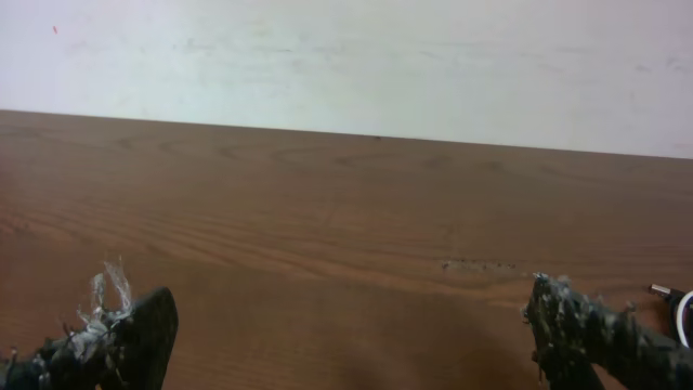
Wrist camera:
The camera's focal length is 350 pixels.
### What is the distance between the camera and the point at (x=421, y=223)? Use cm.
roughly 40.7 cm

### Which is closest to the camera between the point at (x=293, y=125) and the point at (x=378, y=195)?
the point at (x=378, y=195)

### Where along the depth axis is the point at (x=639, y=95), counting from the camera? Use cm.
roughly 51.1 cm

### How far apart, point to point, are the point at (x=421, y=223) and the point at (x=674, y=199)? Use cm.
roughly 33.2 cm

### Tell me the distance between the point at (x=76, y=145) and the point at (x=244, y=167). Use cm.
roughly 32.6 cm

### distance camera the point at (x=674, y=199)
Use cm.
roughly 44.2 cm

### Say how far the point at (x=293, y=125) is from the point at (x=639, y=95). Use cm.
roughly 54.4 cm

